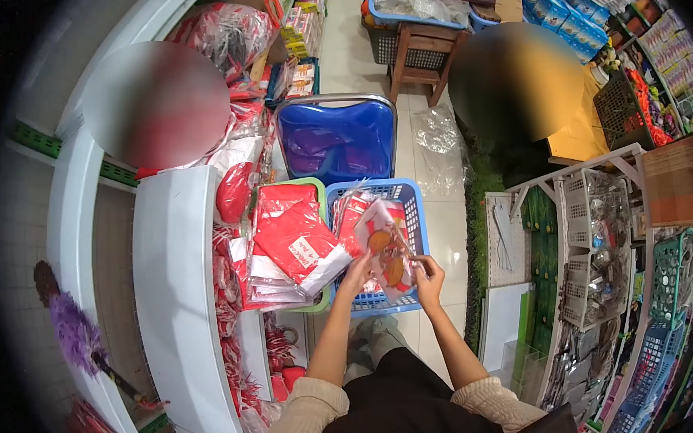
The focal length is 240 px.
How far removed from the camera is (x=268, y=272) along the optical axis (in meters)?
0.641

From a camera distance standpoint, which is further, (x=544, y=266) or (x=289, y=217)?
(x=544, y=266)

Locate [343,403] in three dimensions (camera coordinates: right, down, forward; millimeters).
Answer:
(-13, 328, 337)

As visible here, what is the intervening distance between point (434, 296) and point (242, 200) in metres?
0.575

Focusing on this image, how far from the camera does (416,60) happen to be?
1009 mm

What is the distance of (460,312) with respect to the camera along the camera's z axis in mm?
1224

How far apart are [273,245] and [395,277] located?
34.0 centimetres

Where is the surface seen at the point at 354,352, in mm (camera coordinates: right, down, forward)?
(29, 729, 1161)

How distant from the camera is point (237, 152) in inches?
24.83

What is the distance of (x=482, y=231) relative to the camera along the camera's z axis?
3.982ft

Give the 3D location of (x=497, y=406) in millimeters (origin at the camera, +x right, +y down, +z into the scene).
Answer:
(215, 281, 221)

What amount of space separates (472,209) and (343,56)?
135.6 cm

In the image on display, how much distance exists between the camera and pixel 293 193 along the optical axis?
739 millimetres

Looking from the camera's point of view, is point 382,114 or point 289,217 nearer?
point 382,114

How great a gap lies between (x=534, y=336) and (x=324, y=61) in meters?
2.279

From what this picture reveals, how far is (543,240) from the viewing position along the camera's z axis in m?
1.021

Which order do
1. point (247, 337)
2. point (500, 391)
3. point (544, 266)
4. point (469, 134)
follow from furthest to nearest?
point (469, 134), point (544, 266), point (247, 337), point (500, 391)

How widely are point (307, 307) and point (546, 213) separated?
4.016 feet

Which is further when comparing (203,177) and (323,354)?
(203,177)

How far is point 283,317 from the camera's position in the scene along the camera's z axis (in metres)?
1.156

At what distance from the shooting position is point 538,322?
3.176 feet

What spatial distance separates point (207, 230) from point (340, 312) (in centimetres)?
37.4

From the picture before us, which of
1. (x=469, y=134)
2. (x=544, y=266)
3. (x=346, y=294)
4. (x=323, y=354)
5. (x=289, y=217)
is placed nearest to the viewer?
(x=323, y=354)
